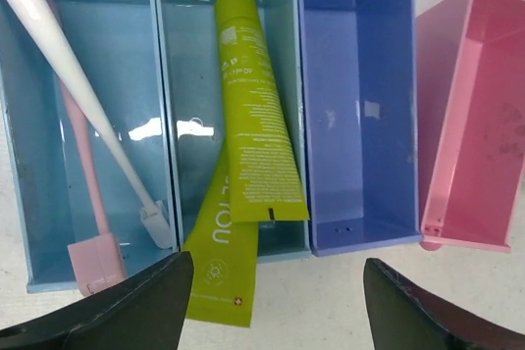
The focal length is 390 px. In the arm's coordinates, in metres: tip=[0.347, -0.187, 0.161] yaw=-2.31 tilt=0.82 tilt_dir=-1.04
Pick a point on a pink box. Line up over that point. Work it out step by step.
Pink box: at (486, 38)
Spot straight below the gripper: (248, 240)
Offset right in the image ~ 0.206 m
Offset up in the image ~ 0.146 m
Image right, in the arm's axes = (cos(yaw), sin(yaw)) = (cos(-2.31), sin(-2.31)) = (-0.674, -0.739)
Image up, in the arm's axes = (-sin(yaw), cos(yaw)) = (0.739, -0.674)
Move = offset right * image right + offset up * image up = 0.206 * (-0.674, -0.739) + 0.146 * (0.739, -0.674) = (-0.031, -0.251) m
Target = tip + move = (0.347, -0.187) + (-0.031, -0.251) = (0.316, -0.438) m
Length of the move = sqrt((-0.031)**2 + (-0.251)**2) = 0.253 m
Lined up already (within 0.02 m)? 0.253 >= 0.02, so no
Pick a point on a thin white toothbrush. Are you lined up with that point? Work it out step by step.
Thin white toothbrush: at (74, 80)
Spot straight below the gripper: (248, 240)
Offset right in the image ~ -0.085 m
Offset up in the image ~ 0.083 m
Image right, in the arm's axes = (cos(yaw), sin(yaw)) = (cos(-2.31), sin(-2.31)) = (-0.674, -0.739)
Image up, in the arm's axes = (-sin(yaw), cos(yaw)) = (0.739, -0.674)
Move = offset right * image right + offset up * image up = -0.085 * (-0.674, -0.739) + 0.083 * (0.739, -0.674) = (0.119, 0.007) m
Target = tip + move = (0.347, -0.187) + (0.119, 0.007) = (0.466, -0.180) m
Length of the move = sqrt(0.119**2 + 0.007**2) = 0.119 m
Lined up (within 0.02 m)? 0.119 >= 0.02, so no
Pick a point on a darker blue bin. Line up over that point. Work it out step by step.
Darker blue bin: at (355, 22)
Spot straight below the gripper: (248, 240)
Offset right in the image ~ 0.097 m
Offset up in the image ~ 0.151 m
Image right, in the arm's axes = (cos(yaw), sin(yaw)) = (cos(-2.31), sin(-2.31)) = (-0.674, -0.739)
Image up, in the arm's axes = (-sin(yaw), cos(yaw)) = (0.739, -0.674)
Move = offset right * image right + offset up * image up = 0.097 * (-0.674, -0.739) + 0.151 * (0.739, -0.674) = (0.046, -0.173) m
Target = tip + move = (0.347, -0.187) + (0.046, -0.173) = (0.393, -0.360) m
Length of the move = sqrt(0.046**2 + (-0.173)**2) = 0.179 m
Lined up already (within 0.02 m)? 0.179 >= 0.02, so no
